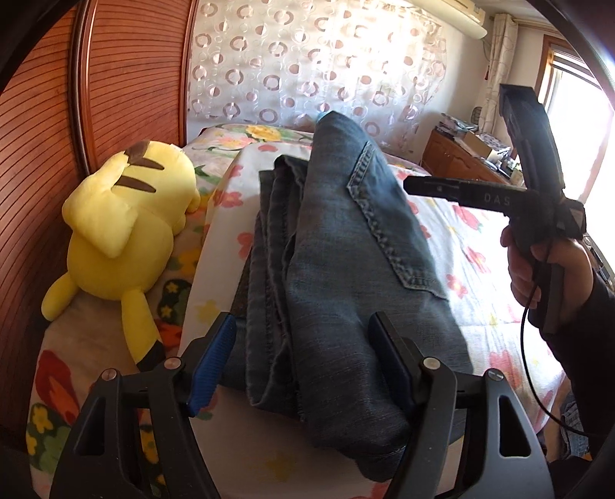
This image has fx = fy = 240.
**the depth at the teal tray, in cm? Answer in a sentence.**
I don't see any teal tray in this image.

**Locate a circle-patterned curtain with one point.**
308,69

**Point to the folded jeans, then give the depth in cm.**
338,246, 12.6 centimetres

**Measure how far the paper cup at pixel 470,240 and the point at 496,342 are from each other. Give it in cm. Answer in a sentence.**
The camera can't see the paper cup from here.

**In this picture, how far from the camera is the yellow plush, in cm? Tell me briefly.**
Maybe 28.7 centimetres.

